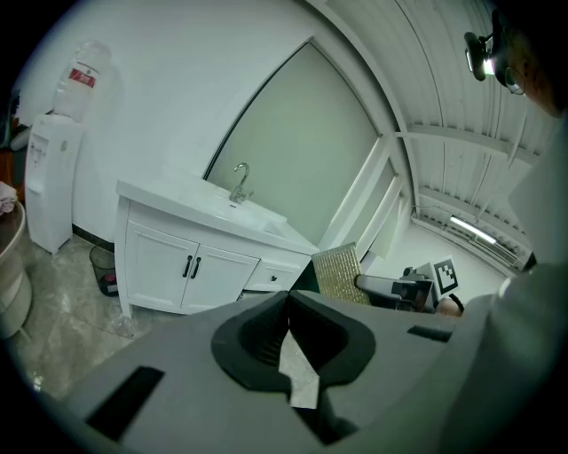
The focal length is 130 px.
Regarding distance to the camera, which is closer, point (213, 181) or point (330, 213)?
point (213, 181)

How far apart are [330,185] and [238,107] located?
4.186 feet

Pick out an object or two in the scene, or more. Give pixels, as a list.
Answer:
- tap (240,180)
- white water cooler (49,182)

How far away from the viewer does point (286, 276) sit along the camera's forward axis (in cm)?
79.2

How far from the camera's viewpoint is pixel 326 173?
4.814 ft

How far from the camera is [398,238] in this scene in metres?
3.271

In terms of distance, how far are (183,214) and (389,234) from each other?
3851 millimetres

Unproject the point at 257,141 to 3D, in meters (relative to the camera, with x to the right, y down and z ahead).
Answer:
(-0.228, -0.708, 0.991)

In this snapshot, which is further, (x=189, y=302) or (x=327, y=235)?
(x=327, y=235)

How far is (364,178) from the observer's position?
1.673 meters

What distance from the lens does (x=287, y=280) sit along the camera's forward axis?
0.819 metres

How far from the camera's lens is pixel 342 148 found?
1.423 m

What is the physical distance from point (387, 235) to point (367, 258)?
0.763 metres

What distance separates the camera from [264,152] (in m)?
1.058

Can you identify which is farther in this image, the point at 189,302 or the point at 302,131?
the point at 302,131

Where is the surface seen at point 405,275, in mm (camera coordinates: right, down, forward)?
(236, 97, 204)

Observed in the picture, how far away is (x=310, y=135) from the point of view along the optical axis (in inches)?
46.28

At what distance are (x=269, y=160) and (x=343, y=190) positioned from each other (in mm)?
1113
